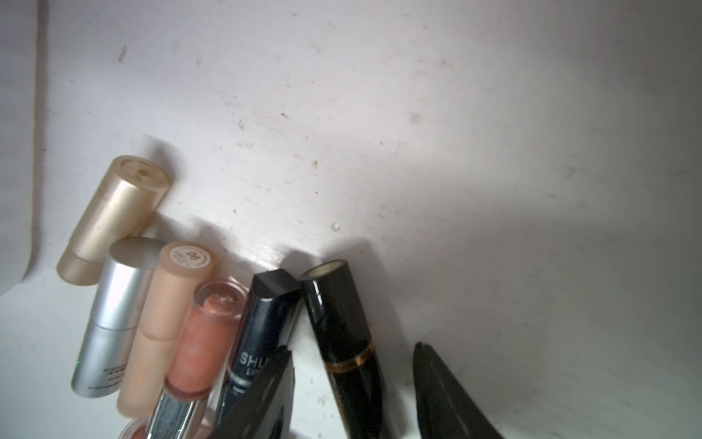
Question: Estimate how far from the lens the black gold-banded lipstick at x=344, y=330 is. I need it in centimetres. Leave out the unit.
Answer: 8.6

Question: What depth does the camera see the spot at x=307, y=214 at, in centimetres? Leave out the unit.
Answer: 10.1

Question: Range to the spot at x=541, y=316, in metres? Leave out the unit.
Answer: 0.086

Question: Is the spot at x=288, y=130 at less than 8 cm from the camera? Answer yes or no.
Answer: no

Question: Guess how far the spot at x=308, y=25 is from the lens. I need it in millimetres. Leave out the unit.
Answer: 91

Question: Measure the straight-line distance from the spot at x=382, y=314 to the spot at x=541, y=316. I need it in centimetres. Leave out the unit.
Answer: 5.5

